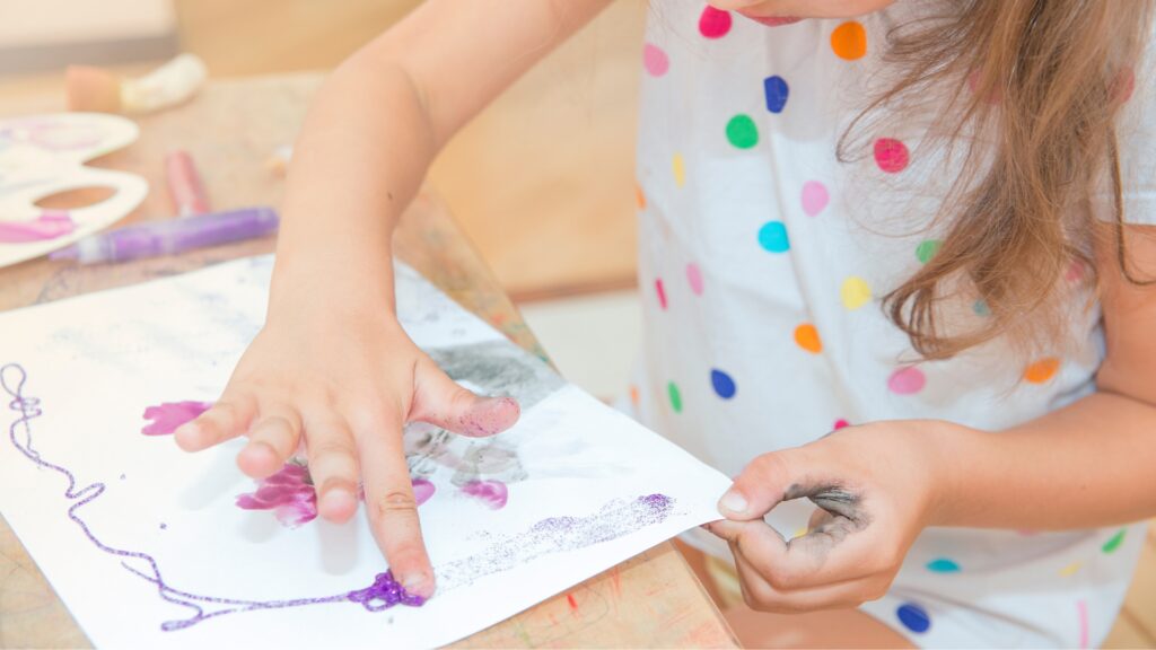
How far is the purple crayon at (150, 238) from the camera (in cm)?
64.8
